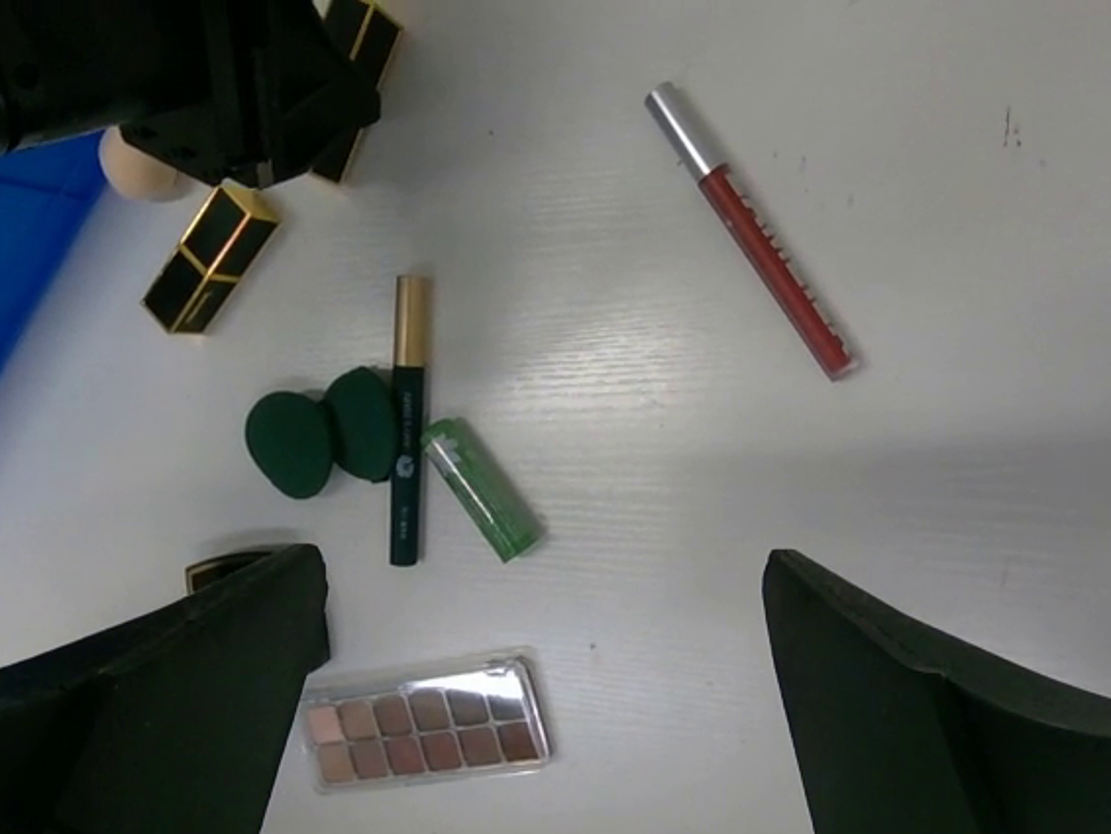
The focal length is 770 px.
From the camera's viewpoint, the farther of the red pencil and the eyeshadow palette @ [450, 721] is the eyeshadow palette.
For the eyeshadow palette @ [450, 721], the width is 2.1 in.
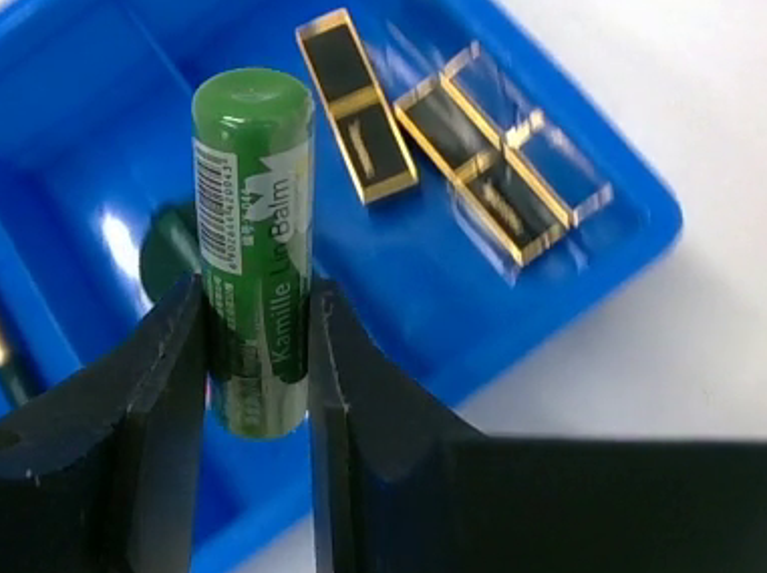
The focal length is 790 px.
From the camera's viewpoint, the farther of the green balm stick and the blue tray is the blue tray.
For the green balm stick, the width is 0.7 in.
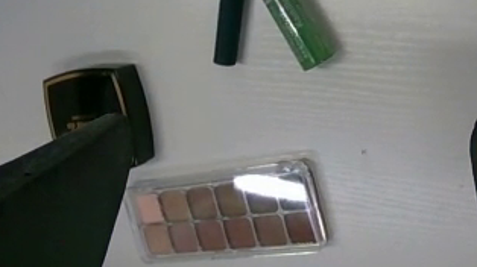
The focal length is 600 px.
For the palette, the width is 2.0 in.
